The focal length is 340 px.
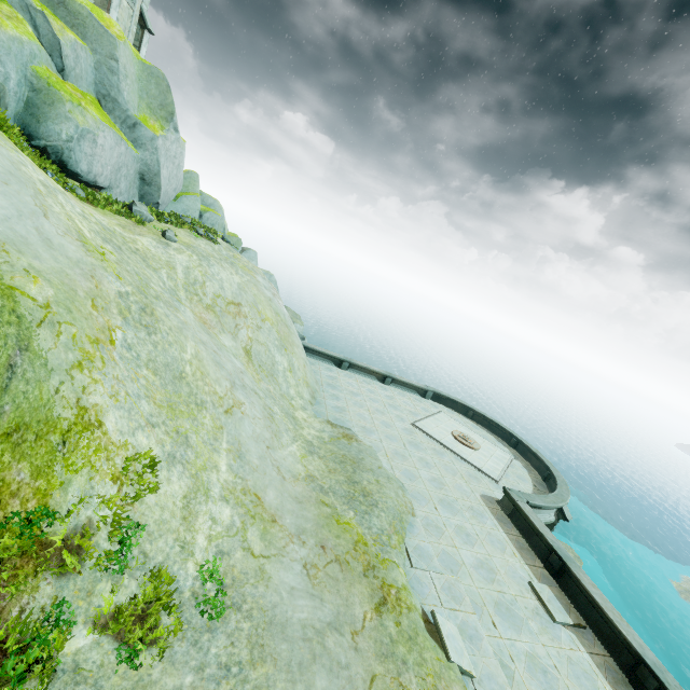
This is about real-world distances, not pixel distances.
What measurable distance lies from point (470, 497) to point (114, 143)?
899 inches

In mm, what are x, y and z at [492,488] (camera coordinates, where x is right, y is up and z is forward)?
(7658, -7490, 17953)

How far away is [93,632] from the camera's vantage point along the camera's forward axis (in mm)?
5496

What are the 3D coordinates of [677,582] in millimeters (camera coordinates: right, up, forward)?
(37026, -26464, 38406)

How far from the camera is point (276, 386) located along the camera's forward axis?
16453 millimetres

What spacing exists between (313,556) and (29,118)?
17.7 m

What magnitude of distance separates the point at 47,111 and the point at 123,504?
14.5 metres

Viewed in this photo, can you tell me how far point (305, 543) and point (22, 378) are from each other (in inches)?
288

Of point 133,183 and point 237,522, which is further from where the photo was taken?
point 133,183

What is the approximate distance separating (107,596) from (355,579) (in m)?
5.50

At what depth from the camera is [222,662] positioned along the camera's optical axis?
609 cm

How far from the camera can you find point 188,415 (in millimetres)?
9250

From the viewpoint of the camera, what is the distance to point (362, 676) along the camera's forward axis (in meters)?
6.84

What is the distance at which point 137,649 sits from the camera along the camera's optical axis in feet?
18.7

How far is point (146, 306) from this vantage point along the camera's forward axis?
31.2 ft

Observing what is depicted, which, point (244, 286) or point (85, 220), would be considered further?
point (244, 286)

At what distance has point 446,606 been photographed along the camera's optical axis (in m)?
9.81

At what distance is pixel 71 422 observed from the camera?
6316mm

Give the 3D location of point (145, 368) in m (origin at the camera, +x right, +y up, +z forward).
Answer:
(-4.91, -0.57, 8.48)

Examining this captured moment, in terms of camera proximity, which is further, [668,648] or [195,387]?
[668,648]

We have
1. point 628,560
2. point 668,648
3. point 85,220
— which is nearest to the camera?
point 85,220

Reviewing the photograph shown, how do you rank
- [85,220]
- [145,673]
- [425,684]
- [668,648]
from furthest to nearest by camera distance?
1. [668,648]
2. [85,220]
3. [425,684]
4. [145,673]

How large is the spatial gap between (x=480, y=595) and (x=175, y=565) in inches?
365
